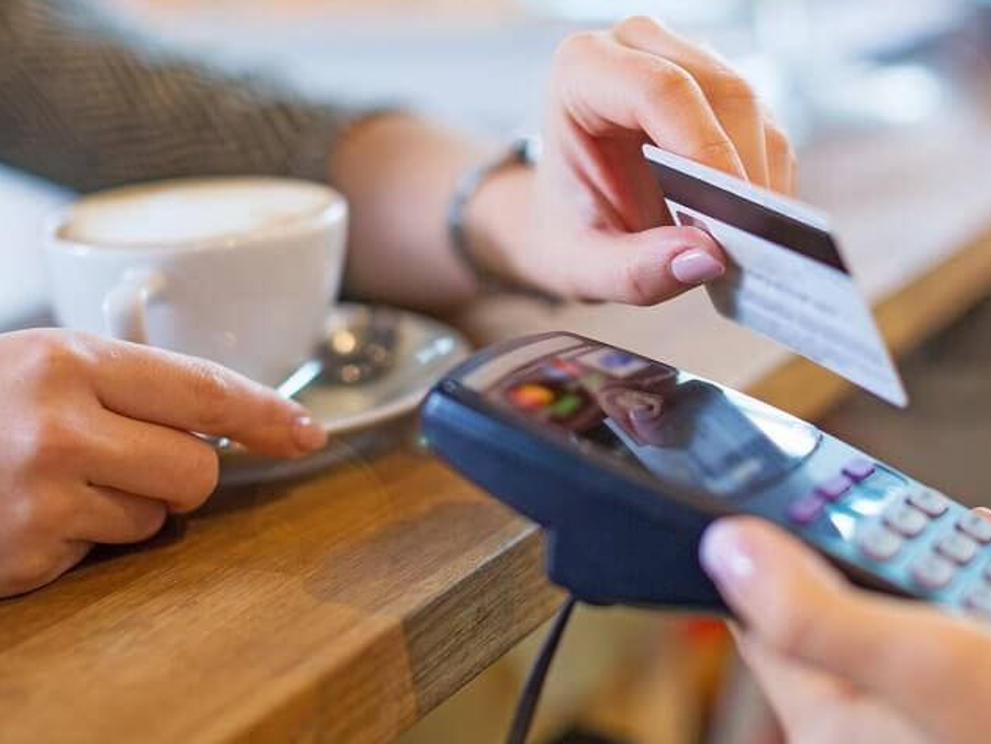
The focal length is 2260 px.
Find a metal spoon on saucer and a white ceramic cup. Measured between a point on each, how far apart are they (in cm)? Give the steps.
Metal spoon on saucer: pixel (350, 350), depth ≈ 72.3 cm
White ceramic cup: pixel (204, 269), depth ≈ 66.0 cm
Difference in the image plane ≈ 4.3 cm
Depth difference = 72.3 - 66.0 = 6.3 cm
Total distance = sqrt(difference in the image plane^2 + depth difference^2) = sqrt(4.3^2 + 6.3^2) = 7.6 cm
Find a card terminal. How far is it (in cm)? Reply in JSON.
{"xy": [742, 459], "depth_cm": 56.1}
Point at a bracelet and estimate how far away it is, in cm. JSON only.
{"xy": [461, 214], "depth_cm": 78.5}
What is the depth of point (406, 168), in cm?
82.6
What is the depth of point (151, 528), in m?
0.612
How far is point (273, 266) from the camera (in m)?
0.673
